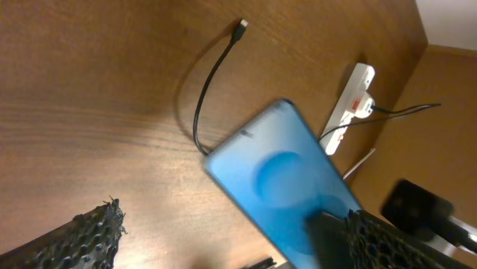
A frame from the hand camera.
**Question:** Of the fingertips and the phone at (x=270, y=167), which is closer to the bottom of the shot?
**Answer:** The fingertips

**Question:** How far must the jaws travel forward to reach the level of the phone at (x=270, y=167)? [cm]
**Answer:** 7.3

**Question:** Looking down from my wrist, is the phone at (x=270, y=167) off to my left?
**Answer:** No

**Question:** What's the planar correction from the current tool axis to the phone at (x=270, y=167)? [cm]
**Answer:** 2.3 to the right, then 2.3 down

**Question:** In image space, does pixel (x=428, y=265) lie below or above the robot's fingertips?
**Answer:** Below

